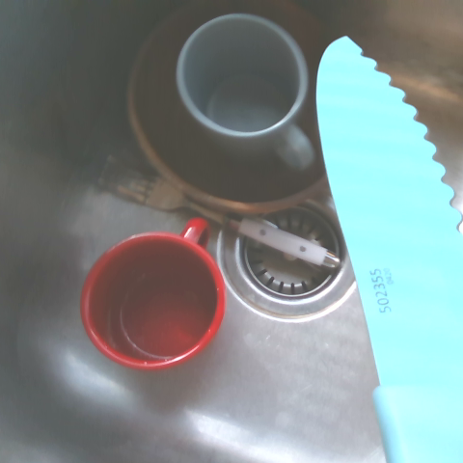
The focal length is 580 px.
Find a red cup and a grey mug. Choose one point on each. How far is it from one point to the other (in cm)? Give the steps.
Red cup: at (154, 299), depth ≈ 44.9 cm
Grey mug: at (243, 78), depth ≈ 46.5 cm
Gap across the image ≈ 18.6 cm
Depth gap = 46.5 − 44.9 = 1.6 cm
Straight-line distance = √(gap across the image² + depth gap²) = √(18.6² + 1.6²) = 18.7 cm
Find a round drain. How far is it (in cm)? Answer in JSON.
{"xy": [289, 266], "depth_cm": 47.9}
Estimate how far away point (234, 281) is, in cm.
45.9
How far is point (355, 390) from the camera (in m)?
0.443
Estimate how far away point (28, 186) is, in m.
0.414
